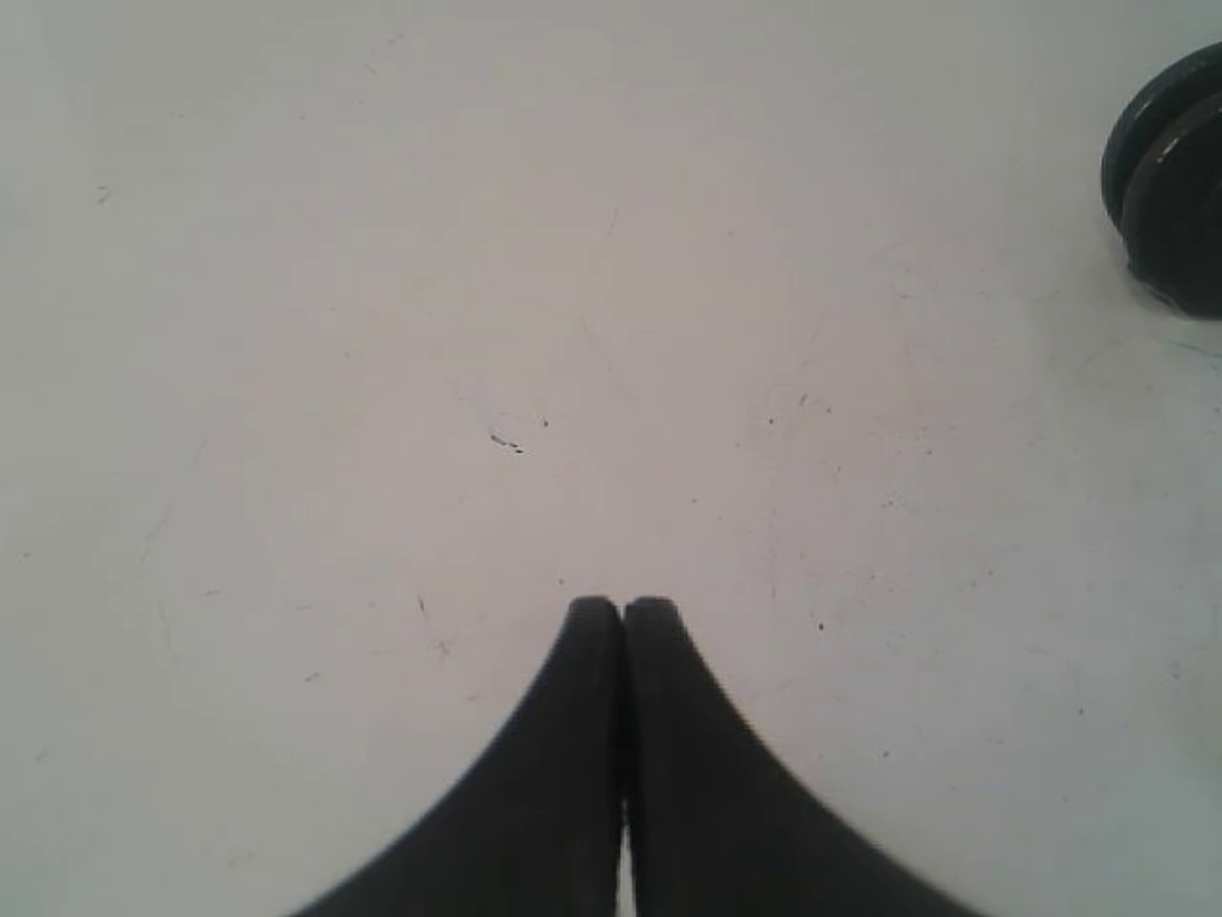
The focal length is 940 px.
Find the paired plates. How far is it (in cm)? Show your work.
Position in the image: (1171, 180)
Endpoints: (1160, 73), (1160, 298)
Span in pixels = 298 - 73 = 225 px
Real span ≈ 8.7 cm
Distance = focal length · real span / span in pixels = 940 · 8.7 / 225 = 36.3 cm
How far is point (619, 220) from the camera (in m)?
0.435
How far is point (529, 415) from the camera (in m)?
0.337
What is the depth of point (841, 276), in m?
0.403
